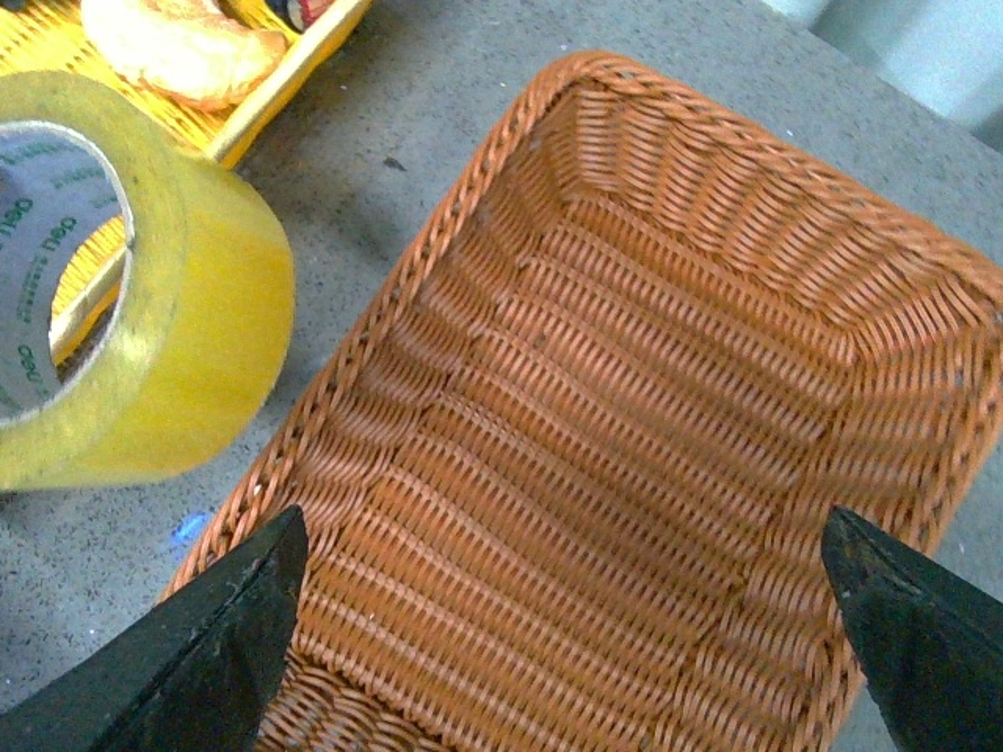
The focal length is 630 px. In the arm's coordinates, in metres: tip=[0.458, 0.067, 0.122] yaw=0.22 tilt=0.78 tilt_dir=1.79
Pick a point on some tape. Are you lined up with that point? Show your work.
Tape: pixel (182, 364)
Going straight down, the gripper lands at: (516, 539)
Error right in the image ≈ -0.087 m
Error up in the image ≈ 0.039 m
Image right, in the arm's axes = (cos(yaw), sin(yaw)) = (cos(0.22), sin(0.22)) = (0.976, 0.218)
Image up, in the arm's axes = (-sin(yaw), cos(yaw)) = (-0.218, 0.976)
Move = error right · image right + error up · image up = -0.087 · (0.976, 0.218) + 0.039 · (-0.218, 0.976) = (-0.093, 0.019) m
New position = tip + move = (0.458, 0.067) + (-0.093, 0.019) = (0.365, 0.086) m
Distance to move = √((-0.093)² + 0.019²) = 0.095 m
Lined up (within 0.02 m)? 0.095 ≥ 0.02, so no
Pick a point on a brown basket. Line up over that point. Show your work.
Brown basket: pixel (660, 340)
Going straight down, the gripper lands at: (516, 539)
Error right in the image ≈ 0.069 m
Error up in the image ≈ 0.095 m
Image right, in the arm's axes = (cos(yaw), sin(yaw)) = (cos(0.22), sin(0.22)) = (0.976, 0.218)
Image up, in the arm's axes = (-sin(yaw), cos(yaw)) = (-0.218, 0.976)
Move = error right · image right + error up · image up = 0.069 · (0.976, 0.218) + 0.095 · (-0.218, 0.976) = (0.047, 0.108) m
New position = tip + move = (0.458, 0.067) + (0.047, 0.108) = (0.505, 0.175) m
Distance to move = √(0.047² + 0.108²) = 0.118 m
Already lined up (within 0.02 m)? 0.118 ≥ 0.02, so no
